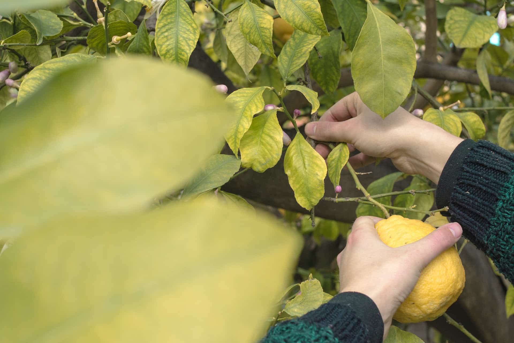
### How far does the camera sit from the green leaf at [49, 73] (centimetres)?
about 57.5 cm

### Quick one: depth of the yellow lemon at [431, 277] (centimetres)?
about 57.9 cm

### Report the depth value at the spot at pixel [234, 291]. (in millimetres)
about 260 mm

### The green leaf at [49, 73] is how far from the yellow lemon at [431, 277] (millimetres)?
about 409 mm

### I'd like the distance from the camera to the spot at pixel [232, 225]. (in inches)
about 10.3 in

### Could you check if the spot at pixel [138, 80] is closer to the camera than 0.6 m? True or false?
true

